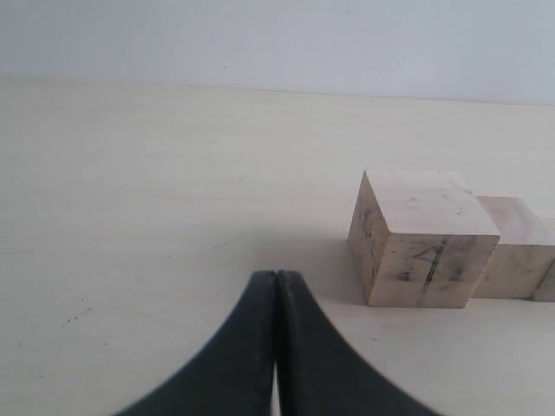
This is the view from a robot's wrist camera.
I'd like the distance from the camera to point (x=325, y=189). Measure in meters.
roughly 0.460 m

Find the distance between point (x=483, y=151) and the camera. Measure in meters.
roughly 0.549 m

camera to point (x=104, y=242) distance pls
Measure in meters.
roughly 0.374 m

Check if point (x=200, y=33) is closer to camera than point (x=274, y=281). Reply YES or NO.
NO

